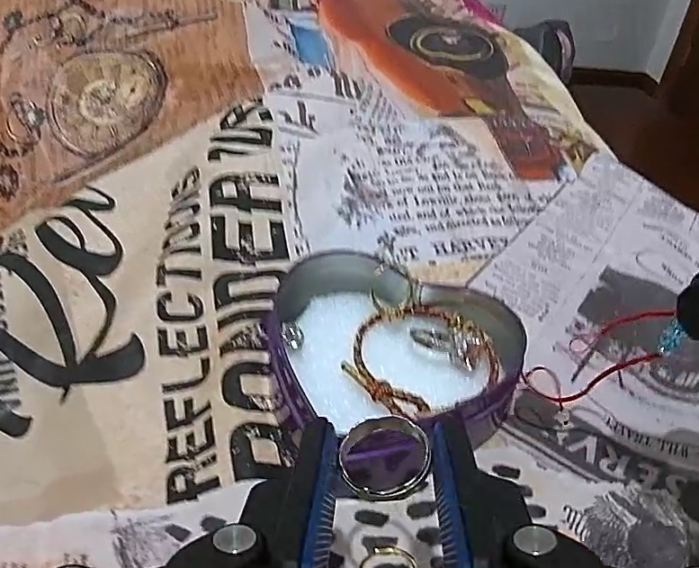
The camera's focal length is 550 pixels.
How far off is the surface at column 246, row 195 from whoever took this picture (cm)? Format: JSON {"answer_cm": 29.8}
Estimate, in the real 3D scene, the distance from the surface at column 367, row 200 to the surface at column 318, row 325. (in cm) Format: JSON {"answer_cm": 11.9}
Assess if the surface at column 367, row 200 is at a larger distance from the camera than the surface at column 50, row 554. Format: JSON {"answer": true}
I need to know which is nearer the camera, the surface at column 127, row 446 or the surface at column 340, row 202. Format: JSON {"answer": "surface at column 127, row 446"}
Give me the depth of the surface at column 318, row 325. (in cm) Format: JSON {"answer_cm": 22.2}
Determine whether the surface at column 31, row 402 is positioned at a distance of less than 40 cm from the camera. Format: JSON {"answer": true}
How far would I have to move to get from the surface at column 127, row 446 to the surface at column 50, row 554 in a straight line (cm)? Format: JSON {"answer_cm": 5.6}
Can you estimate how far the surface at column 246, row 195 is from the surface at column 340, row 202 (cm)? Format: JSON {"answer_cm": 5.5}
